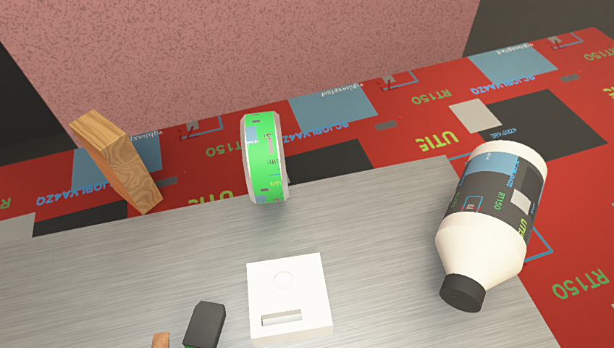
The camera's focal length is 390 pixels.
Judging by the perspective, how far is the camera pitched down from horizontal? 52 degrees
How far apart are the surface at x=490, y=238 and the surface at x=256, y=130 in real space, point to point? 20.1 cm
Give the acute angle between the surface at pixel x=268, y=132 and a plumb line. 79 degrees
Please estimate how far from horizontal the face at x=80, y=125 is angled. 0 degrees
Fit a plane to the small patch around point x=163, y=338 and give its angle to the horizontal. 23 degrees
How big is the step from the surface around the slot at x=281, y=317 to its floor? 1.1 cm
